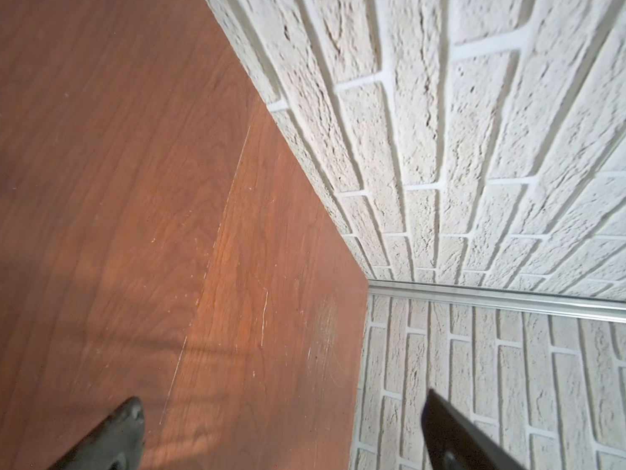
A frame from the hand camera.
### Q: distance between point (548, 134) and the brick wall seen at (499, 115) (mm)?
53

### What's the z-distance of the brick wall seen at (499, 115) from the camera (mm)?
282

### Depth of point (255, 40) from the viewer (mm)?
236

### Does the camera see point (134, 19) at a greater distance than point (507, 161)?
Nope.

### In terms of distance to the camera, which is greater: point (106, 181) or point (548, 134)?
point (548, 134)

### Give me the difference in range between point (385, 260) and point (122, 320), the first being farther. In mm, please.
506

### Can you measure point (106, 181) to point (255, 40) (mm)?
169

